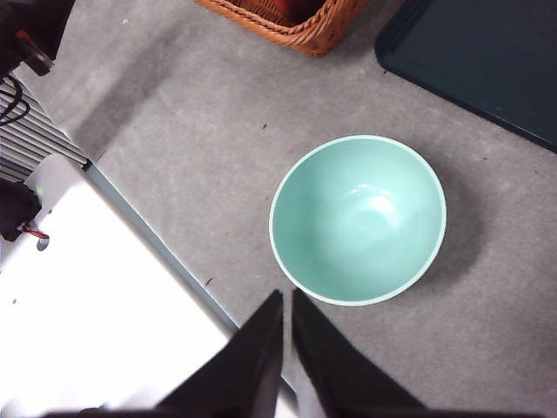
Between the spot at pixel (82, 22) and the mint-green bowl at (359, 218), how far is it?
0.511m

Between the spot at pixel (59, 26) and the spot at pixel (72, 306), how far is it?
0.276m

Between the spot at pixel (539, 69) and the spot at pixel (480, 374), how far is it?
0.229m

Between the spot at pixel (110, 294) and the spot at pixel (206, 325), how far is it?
0.118m

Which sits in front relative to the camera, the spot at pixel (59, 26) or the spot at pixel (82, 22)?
The spot at pixel (59, 26)

